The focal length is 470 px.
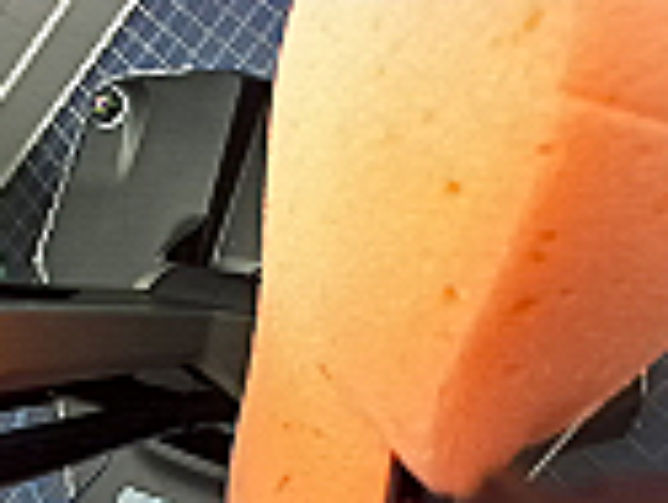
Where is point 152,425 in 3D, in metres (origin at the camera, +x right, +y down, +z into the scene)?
(-0.098, 0.094, 0.253)

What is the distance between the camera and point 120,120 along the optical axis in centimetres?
58.3

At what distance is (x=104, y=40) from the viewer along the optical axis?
1.021m

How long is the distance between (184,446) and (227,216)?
0.808ft

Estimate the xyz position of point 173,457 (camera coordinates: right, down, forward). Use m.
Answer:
(-0.152, 0.196, 0.445)

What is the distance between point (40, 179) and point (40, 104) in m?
0.159

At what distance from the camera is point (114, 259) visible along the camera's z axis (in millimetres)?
547

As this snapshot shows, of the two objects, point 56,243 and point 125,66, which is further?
point 125,66

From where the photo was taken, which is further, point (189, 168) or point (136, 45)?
point (136, 45)

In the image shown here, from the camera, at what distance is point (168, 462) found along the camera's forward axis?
451 millimetres

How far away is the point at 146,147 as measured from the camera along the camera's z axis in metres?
0.574

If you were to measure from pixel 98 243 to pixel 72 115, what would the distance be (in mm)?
620

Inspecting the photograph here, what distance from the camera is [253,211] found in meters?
0.547

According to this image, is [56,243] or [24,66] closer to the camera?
[56,243]

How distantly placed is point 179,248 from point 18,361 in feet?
1.124

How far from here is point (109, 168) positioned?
58.4 cm

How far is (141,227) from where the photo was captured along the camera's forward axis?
1.798 feet

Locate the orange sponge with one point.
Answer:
[505, 243]
